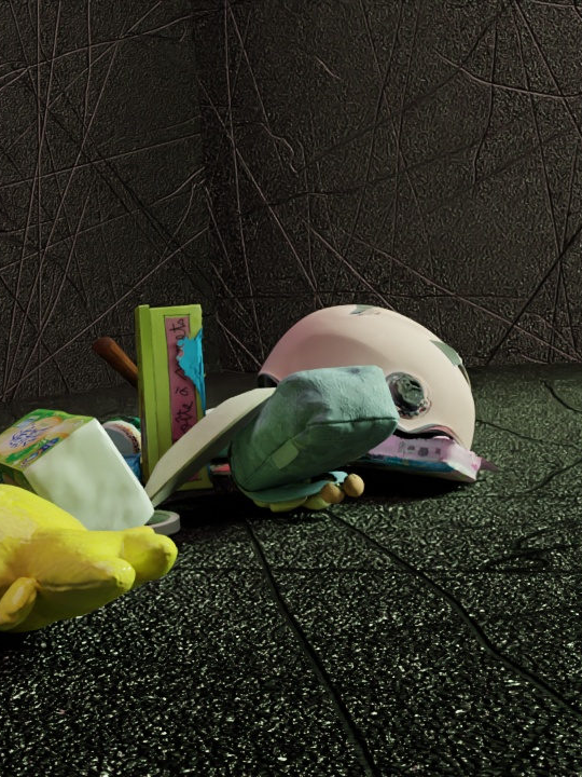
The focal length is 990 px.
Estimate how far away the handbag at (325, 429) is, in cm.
94.9
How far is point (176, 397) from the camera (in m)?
1.151
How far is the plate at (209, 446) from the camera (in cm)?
101.6
